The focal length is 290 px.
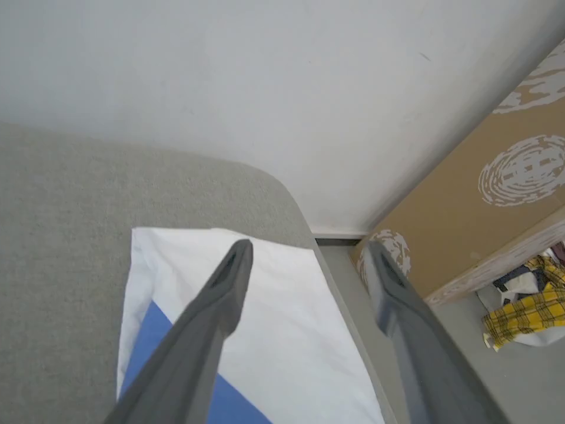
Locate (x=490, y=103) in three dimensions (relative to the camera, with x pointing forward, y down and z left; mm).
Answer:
(683, -270, -513)

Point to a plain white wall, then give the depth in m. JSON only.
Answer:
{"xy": [229, 71], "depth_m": 0.454}

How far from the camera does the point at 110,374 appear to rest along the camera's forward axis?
17.8 cm

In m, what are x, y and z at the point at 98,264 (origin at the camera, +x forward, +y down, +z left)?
(0.226, 0.039, 0.136)

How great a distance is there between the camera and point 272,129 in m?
0.55

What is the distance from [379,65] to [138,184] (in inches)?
17.42

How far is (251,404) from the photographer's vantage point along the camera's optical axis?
0.666 feet

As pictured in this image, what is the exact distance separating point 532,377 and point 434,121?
3.360ft

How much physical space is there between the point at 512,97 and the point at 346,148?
0.36m

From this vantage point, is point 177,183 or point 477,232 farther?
point 477,232

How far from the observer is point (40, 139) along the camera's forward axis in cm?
29.3

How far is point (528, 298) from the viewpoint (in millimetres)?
864

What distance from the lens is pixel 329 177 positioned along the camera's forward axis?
27.56 inches

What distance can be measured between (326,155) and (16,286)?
553 millimetres

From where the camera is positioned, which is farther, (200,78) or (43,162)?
(200,78)

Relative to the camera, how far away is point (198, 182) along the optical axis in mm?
344

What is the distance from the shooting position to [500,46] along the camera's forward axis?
0.56 metres

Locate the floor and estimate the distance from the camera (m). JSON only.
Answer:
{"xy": [523, 373], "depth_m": 0.908}

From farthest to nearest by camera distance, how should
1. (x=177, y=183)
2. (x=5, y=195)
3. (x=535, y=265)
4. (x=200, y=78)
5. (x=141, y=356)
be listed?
1. (x=535, y=265)
2. (x=200, y=78)
3. (x=177, y=183)
4. (x=5, y=195)
5. (x=141, y=356)
